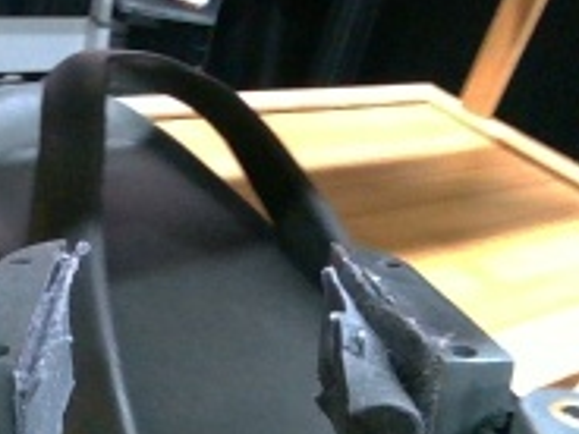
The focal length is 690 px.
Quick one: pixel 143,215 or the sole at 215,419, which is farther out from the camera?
pixel 143,215
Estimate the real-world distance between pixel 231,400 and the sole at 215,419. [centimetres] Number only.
0.8
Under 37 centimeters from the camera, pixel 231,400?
Yep
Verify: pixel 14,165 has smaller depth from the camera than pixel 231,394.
Nope
